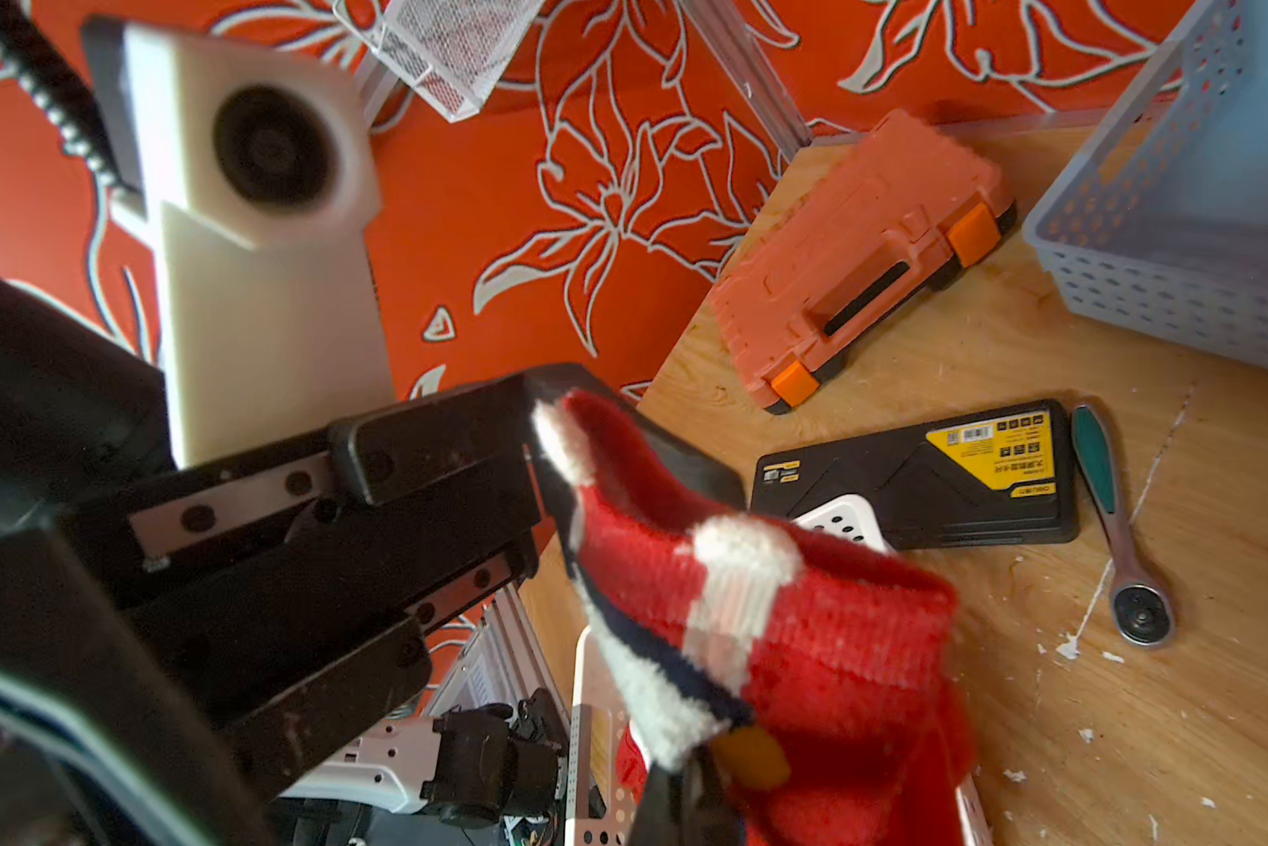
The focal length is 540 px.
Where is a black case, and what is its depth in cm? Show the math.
Pixel: (933, 505)
Endpoints: (910, 426), (916, 548)
Size in the image = sqrt((916 - 910)^2 + (548 - 426)^2) = 122 px
Actual size: about 9.0 cm
Distance = focal length * actual size / size in the image = 540 * 9.0 / 122 = 39.8 cm
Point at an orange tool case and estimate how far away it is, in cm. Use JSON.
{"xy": [911, 209], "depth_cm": 47.6}
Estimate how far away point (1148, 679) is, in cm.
29.4
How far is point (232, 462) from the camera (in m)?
0.10
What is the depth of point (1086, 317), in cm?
39.4
